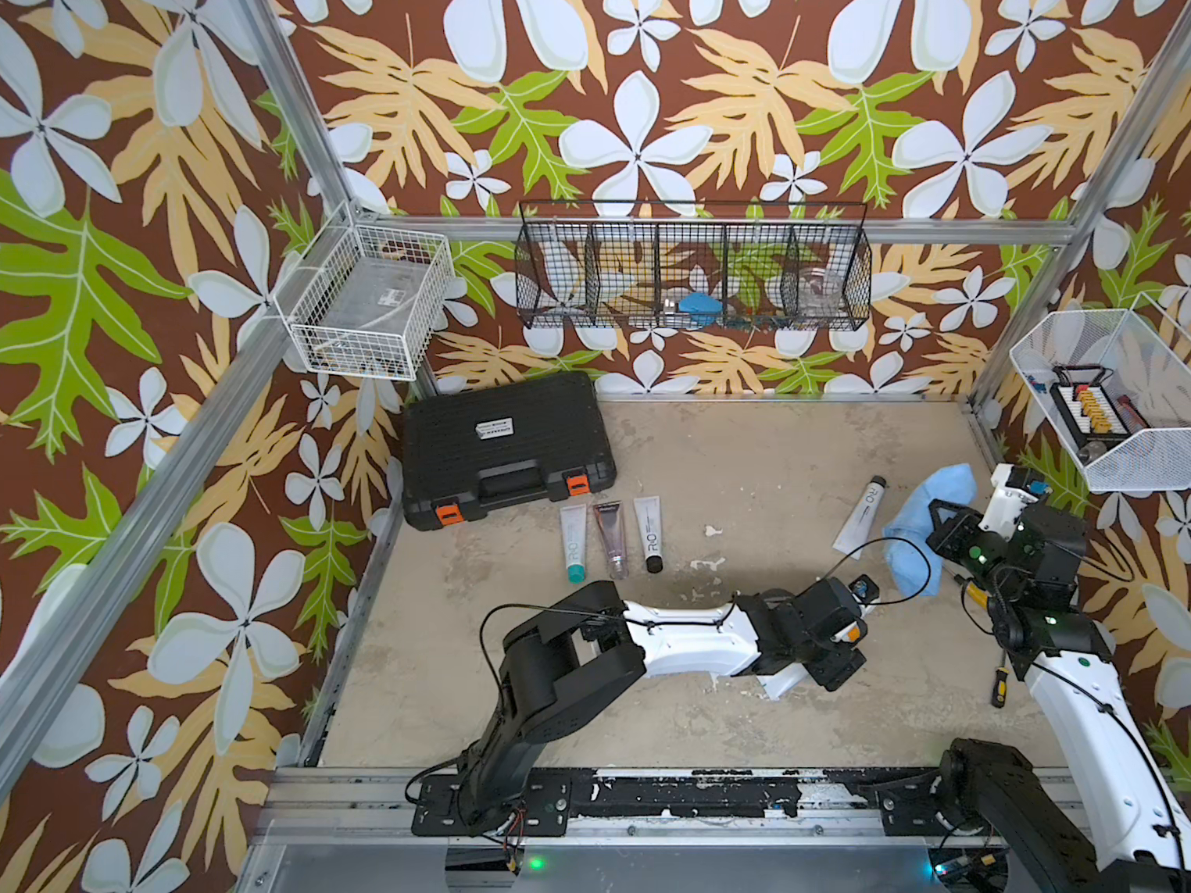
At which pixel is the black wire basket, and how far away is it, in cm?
(592, 267), 99.2 cm
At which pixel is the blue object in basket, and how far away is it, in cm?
(702, 308), 96.4 cm
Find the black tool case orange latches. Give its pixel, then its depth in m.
(473, 452), 1.059 m
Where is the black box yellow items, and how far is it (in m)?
(1080, 392), 0.863 m
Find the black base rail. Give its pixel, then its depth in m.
(910, 801), 0.757 m
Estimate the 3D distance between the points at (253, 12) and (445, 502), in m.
0.703
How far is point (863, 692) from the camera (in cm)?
85.2
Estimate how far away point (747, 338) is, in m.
1.163
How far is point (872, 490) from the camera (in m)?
1.051
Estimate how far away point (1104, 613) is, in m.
0.909
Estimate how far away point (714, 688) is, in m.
0.853
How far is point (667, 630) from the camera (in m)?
0.535
